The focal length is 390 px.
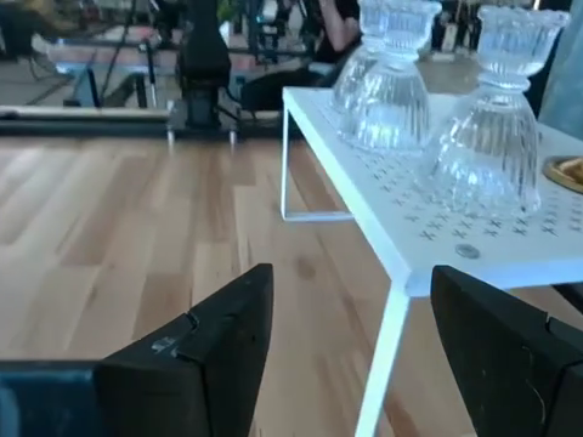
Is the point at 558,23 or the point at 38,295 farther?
the point at 38,295

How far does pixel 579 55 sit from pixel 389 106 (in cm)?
253.6

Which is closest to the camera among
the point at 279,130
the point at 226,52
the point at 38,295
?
the point at 38,295

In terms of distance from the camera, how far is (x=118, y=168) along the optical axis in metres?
0.611

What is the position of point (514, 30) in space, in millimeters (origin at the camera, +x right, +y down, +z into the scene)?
(99, -84, 168)

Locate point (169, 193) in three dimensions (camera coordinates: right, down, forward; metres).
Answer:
(-0.163, -0.033, 0.541)

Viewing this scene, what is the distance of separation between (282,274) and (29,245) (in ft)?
0.864

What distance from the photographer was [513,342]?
6.6 cm

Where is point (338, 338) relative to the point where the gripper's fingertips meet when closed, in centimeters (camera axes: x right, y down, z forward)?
(2.2, 8.0, 21.6)

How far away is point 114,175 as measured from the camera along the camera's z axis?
583 mm

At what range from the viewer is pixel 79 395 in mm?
37

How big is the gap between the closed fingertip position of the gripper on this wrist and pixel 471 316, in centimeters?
3.5

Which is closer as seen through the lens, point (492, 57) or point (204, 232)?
point (492, 57)

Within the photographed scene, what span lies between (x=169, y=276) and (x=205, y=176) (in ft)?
0.788

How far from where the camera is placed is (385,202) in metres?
0.197

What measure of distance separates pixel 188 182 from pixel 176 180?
20 millimetres

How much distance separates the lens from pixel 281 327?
333 millimetres

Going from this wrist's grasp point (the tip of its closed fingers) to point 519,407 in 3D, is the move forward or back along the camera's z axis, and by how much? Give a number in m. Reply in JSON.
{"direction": "back", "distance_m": 0.043}

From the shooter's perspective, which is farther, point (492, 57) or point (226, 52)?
point (226, 52)

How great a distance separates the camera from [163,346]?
0.065 meters

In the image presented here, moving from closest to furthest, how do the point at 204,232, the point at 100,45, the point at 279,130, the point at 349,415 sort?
the point at 349,415 < the point at 204,232 < the point at 279,130 < the point at 100,45

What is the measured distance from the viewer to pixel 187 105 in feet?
2.376

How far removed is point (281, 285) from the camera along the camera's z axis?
0.380 m

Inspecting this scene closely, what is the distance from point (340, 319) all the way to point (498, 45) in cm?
24.4

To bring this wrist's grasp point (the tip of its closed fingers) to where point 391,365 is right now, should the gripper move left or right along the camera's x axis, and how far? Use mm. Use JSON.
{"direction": "right", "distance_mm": 29}

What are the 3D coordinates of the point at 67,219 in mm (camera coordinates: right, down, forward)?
(-258, 1, 471)

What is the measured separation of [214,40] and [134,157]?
231 millimetres
